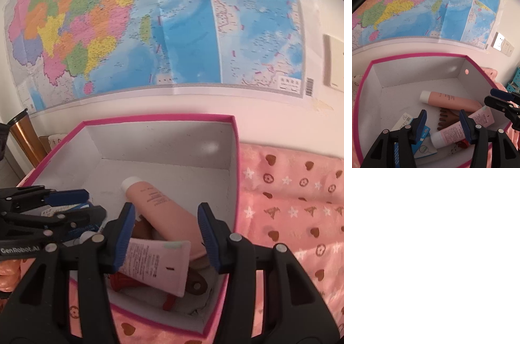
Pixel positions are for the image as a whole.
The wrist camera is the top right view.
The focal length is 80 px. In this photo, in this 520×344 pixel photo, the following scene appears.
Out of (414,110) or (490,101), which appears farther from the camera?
(414,110)

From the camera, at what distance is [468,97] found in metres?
0.25

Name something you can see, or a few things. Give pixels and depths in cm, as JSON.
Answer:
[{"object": "corkscrew", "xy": [462, 144], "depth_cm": 13.1}, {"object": "pink-rimmed box", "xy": [411, 55], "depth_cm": 19.1}, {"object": "brown hair clip", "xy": [446, 119], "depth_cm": 17.8}, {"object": "peach tube", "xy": [450, 101], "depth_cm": 18.6}, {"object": "blue carton", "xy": [416, 147], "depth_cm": 11.6}]

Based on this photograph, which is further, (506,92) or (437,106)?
(437,106)

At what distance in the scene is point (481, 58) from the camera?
31.5 centimetres

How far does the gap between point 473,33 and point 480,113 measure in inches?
10.32

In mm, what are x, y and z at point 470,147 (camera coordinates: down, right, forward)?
(139, 74, 122)

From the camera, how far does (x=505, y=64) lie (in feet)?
1.28

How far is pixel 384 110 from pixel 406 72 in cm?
12.6

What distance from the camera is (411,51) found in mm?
222

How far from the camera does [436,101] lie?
0.19 metres

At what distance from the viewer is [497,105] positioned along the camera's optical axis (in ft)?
0.31

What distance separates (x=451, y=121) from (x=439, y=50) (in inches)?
8.52

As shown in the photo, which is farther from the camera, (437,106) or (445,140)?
(437,106)

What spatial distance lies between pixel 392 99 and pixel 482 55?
392 millimetres

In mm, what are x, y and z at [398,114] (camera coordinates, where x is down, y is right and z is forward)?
(75, -98, 178)

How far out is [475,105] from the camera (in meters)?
0.18

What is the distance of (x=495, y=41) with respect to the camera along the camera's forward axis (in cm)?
25.2
